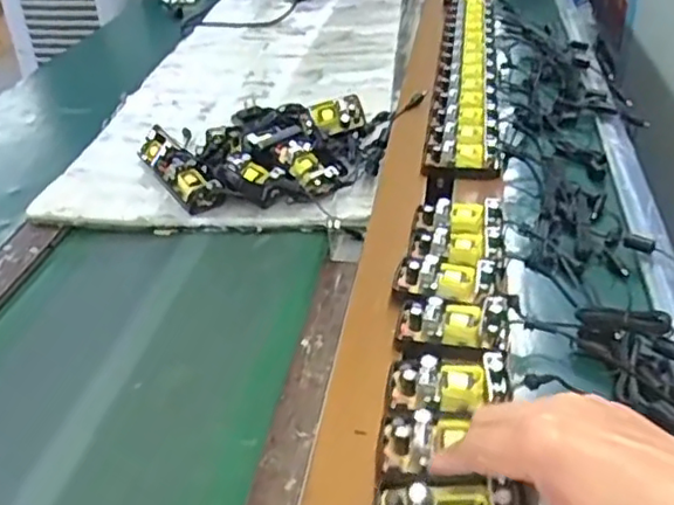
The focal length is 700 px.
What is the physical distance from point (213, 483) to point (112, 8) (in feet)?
6.484

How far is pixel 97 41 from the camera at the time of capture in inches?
82.57

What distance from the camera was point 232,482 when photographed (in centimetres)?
49.1

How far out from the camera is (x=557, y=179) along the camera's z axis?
2.602 feet

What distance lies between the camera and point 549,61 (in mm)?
1081

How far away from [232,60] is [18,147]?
39.1cm

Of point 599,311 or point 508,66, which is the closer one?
point 599,311

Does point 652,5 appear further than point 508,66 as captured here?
Yes

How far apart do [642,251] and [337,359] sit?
338 millimetres

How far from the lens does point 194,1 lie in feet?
5.657

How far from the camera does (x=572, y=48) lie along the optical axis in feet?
3.970

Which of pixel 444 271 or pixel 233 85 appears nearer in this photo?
pixel 444 271

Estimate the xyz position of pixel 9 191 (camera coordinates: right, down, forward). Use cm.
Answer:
(-41.8, -7.9, 90.0)

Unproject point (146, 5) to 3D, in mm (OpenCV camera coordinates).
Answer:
(-582, -757, 2153)

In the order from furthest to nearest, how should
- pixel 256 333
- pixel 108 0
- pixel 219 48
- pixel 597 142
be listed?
1. pixel 108 0
2. pixel 219 48
3. pixel 597 142
4. pixel 256 333

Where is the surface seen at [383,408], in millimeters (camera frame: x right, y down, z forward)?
(31, 104, 469)

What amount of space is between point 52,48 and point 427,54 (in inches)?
63.40

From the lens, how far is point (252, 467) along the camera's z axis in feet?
1.653

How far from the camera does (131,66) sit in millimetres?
2198

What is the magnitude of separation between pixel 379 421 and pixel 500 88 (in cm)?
60.6

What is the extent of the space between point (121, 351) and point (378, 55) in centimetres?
79.3

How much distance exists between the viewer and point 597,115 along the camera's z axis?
0.950 metres

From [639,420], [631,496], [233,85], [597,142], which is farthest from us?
[233,85]
